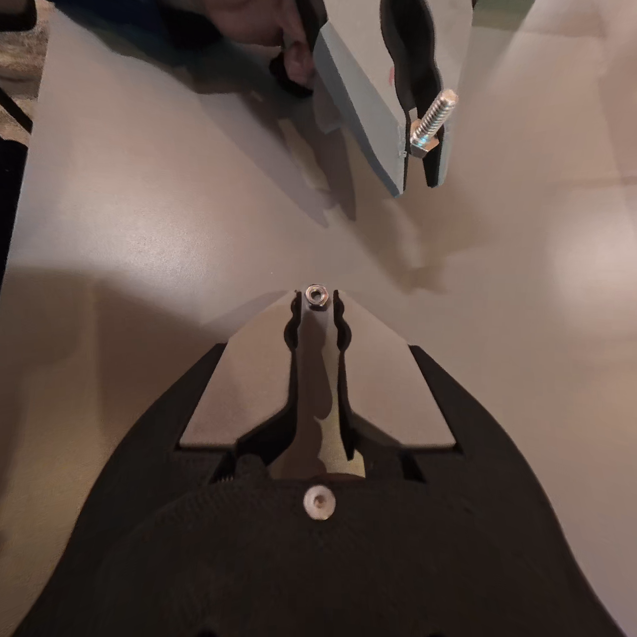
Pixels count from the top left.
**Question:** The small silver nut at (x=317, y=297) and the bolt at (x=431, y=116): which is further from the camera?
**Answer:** It's the small silver nut.

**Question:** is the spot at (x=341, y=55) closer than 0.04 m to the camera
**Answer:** no

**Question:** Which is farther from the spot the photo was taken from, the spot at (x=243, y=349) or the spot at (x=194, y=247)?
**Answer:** Farther: the spot at (x=194, y=247)

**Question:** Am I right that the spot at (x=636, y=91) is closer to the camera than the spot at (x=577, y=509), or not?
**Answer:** no

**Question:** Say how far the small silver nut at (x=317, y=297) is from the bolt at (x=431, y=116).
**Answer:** Approximately 0.103 m.

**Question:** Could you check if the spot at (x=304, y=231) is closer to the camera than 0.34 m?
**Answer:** yes

